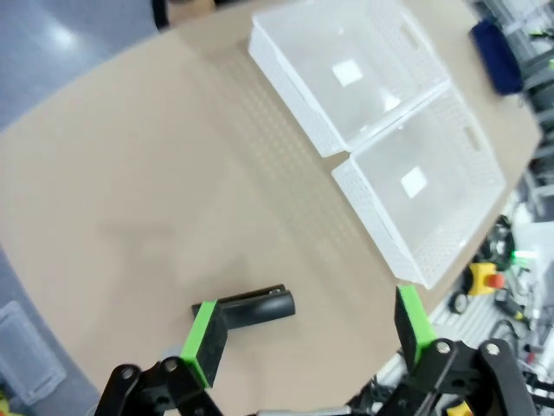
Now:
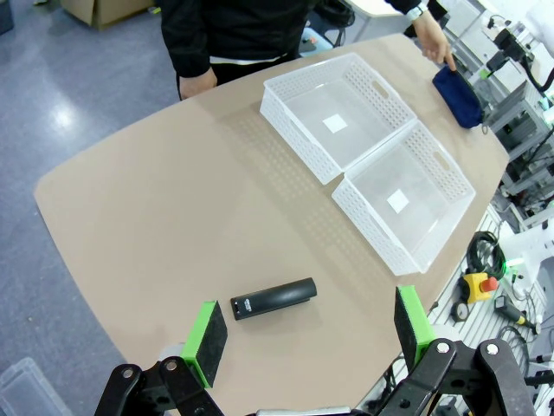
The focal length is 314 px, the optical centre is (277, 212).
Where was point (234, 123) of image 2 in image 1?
[212, 69]
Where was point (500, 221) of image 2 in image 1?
[517, 202]
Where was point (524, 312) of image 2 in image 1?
[522, 306]
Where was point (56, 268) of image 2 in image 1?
hidden
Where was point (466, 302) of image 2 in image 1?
[466, 293]
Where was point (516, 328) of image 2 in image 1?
[511, 322]
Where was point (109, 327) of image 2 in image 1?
[58, 332]
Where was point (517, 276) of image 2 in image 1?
[523, 269]
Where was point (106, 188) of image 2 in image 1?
[48, 163]
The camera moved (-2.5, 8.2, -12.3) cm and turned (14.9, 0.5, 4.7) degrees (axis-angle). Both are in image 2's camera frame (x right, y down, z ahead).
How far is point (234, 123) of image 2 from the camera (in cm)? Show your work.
Same point in image 1: (212, 69)
Lens distortion: too large to triangulate
Depth ≈ 56.0 cm
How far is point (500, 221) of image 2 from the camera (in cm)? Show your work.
Same point in image 1: (517, 202)
Lens distortion: too large to triangulate
Depth ≈ 92.9 cm
